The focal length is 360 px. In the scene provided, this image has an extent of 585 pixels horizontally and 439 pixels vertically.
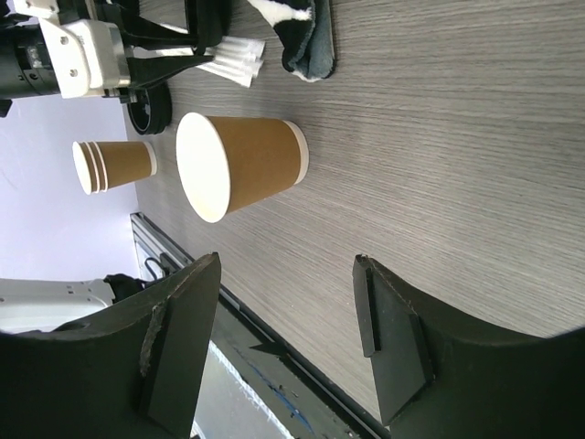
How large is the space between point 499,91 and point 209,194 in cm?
20.8

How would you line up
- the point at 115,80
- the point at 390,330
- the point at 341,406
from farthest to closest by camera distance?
the point at 341,406, the point at 115,80, the point at 390,330

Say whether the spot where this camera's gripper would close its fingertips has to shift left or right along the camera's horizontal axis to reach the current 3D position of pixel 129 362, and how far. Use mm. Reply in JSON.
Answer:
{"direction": "left", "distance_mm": 29}

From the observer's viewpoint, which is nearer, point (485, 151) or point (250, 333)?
point (485, 151)

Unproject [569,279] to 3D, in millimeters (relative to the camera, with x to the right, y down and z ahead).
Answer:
(144, 32, 185)

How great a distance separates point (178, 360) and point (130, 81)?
26.7 cm

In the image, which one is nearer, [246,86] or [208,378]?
[246,86]

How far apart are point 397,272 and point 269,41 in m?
0.23

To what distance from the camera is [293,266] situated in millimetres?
383

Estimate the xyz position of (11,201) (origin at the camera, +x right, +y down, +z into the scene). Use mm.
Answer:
(-577, -36, 723)

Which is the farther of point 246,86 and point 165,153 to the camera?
point 165,153

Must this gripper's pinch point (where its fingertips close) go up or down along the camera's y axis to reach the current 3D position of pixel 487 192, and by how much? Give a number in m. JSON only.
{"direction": "up", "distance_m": 0.033}

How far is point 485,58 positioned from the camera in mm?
191

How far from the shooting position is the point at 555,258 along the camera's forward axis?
7.40 inches

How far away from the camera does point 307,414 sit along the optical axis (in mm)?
434

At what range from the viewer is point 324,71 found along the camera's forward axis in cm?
26.8

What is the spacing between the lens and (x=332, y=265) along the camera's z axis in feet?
1.09

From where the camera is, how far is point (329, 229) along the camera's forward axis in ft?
1.06

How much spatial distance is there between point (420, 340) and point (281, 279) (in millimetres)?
338

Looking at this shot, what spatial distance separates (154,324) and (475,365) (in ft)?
0.21

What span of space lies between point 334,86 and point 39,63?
242 mm

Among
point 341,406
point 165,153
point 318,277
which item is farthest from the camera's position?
point 165,153

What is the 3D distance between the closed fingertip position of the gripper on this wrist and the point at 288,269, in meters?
0.25

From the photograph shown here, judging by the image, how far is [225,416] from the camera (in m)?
0.69

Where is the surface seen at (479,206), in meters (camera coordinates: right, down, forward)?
(0.111, -0.008, 0.213)

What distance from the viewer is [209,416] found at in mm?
770

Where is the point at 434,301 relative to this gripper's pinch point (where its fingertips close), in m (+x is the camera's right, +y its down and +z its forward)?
(0.040, 0.004, -0.055)
